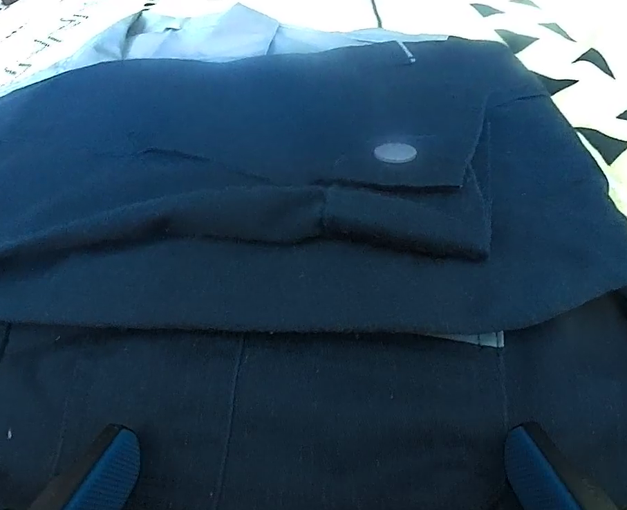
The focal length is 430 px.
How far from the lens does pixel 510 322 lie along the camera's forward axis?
0.108m

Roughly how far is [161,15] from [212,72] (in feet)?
0.689

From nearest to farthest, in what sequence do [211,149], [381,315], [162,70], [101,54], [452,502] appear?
[452,502] → [381,315] → [211,149] → [162,70] → [101,54]

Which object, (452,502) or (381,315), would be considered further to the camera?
(381,315)

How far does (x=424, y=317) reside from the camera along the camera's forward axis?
0.369 feet

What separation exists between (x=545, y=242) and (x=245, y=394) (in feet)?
0.339

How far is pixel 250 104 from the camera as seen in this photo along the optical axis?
0.203 meters

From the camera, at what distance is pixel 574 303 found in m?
0.106

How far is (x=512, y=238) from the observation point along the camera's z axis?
0.125 meters

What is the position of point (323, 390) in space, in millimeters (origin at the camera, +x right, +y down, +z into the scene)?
(3, 37, 111)

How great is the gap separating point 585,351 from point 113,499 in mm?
140

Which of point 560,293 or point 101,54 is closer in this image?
point 560,293

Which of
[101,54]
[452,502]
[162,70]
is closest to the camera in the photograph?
[452,502]

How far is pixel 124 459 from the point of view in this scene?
3.57 inches

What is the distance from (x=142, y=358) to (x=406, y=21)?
340 mm

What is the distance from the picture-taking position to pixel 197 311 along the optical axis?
0.121m

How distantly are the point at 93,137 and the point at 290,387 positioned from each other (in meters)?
0.167

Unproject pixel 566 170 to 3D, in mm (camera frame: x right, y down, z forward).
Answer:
(97, -36, 141)

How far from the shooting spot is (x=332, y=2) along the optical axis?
14.62 inches

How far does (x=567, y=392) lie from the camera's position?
10.4cm

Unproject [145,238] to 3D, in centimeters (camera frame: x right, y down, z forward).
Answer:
(-5.7, -0.7, 13.6)

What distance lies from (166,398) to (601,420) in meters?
0.129

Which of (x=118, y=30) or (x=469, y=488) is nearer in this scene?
(x=469, y=488)
